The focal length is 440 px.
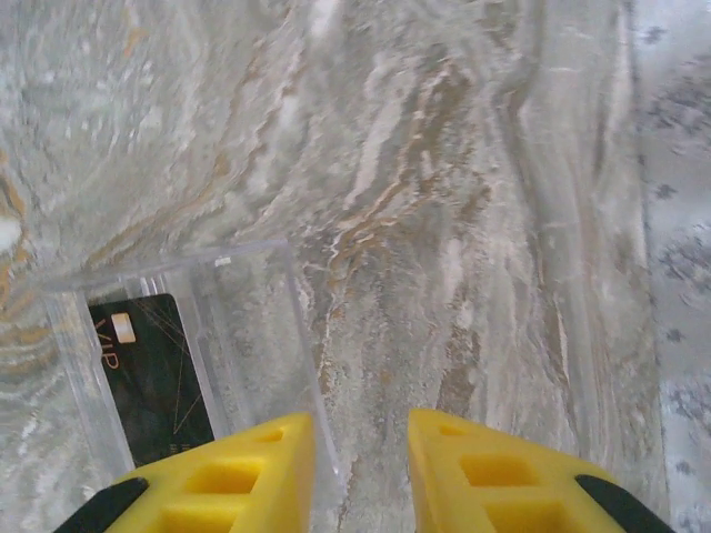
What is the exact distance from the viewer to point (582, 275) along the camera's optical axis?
12.34 inches

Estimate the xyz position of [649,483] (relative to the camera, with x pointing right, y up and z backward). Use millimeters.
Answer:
(246, -183, -362)

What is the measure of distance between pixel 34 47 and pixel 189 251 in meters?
0.096

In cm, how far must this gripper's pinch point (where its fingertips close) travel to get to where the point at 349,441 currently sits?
15.2

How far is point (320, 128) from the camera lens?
0.719 ft

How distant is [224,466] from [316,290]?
152 mm

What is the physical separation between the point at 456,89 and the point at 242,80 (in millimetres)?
126

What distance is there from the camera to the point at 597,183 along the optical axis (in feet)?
1.038

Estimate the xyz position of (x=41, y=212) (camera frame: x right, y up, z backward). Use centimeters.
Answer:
(-12.4, 2.1, -16.9)

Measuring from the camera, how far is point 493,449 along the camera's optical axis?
71mm

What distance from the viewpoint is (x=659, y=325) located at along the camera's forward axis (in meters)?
0.353

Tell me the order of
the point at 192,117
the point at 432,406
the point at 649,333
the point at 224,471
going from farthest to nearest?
the point at 649,333, the point at 432,406, the point at 192,117, the point at 224,471

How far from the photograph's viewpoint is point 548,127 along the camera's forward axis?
0.958ft

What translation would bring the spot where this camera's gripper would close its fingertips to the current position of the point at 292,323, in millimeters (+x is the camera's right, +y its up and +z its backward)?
(-33, 7, -124)

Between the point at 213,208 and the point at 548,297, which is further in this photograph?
the point at 548,297

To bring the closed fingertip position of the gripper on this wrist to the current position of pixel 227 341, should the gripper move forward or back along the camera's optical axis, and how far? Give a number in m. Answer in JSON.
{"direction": "forward", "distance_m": 0.109}

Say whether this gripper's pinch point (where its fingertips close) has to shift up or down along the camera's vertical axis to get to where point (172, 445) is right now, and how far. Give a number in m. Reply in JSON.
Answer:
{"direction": "down", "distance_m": 0.033}

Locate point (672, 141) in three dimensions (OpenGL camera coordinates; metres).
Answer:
(0.234, 0.093, -0.318)

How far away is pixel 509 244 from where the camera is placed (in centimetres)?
28.0

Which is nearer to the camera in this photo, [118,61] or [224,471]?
[224,471]

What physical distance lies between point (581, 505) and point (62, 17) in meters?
0.225

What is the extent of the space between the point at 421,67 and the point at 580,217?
16.0 cm

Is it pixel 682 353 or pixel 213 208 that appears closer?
pixel 213 208

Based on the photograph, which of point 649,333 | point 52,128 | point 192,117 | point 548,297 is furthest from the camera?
point 649,333

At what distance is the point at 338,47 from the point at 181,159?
3.91 inches

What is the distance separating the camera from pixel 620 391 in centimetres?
33.9

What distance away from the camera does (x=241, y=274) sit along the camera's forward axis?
0.672 feet
